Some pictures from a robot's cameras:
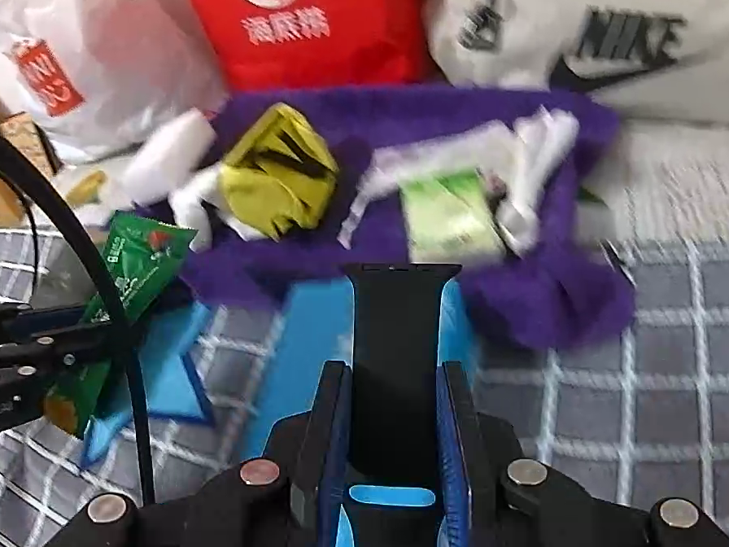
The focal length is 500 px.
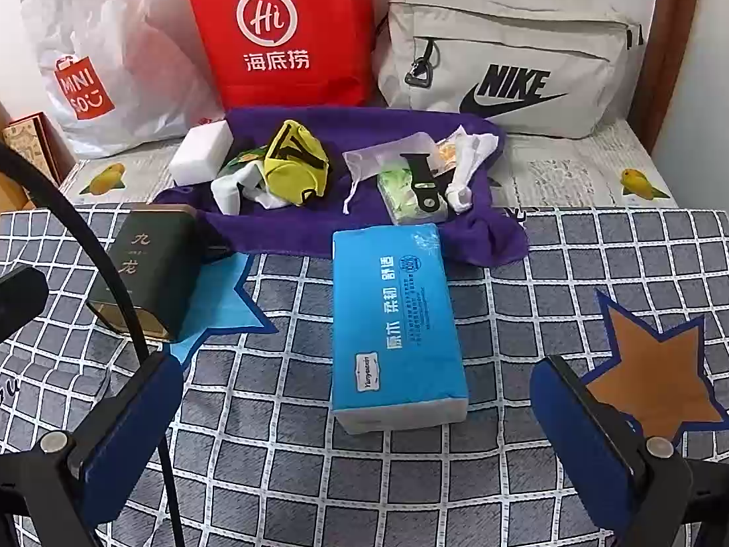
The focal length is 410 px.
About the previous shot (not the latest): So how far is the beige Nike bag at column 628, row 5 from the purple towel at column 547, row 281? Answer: 9 inches.
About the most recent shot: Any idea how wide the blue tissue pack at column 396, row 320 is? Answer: 3 inches.
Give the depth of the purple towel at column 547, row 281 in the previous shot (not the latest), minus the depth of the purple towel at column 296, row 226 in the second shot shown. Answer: -5 inches.
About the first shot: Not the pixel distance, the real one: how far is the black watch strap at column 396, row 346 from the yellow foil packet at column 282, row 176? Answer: 10 inches.
